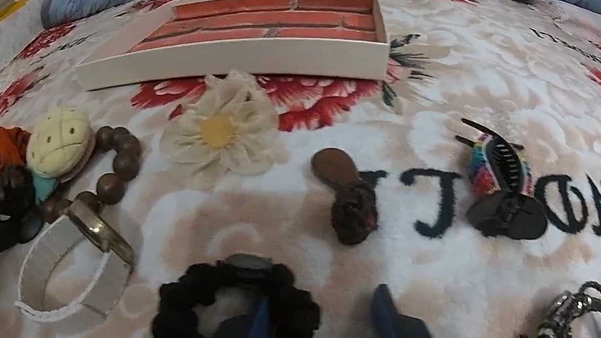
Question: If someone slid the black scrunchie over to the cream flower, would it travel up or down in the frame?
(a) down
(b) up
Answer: b

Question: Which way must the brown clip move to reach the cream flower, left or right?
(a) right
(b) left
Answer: b

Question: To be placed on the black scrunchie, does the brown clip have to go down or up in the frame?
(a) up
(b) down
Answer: b

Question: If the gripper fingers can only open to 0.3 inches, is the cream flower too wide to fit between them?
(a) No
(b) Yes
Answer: b

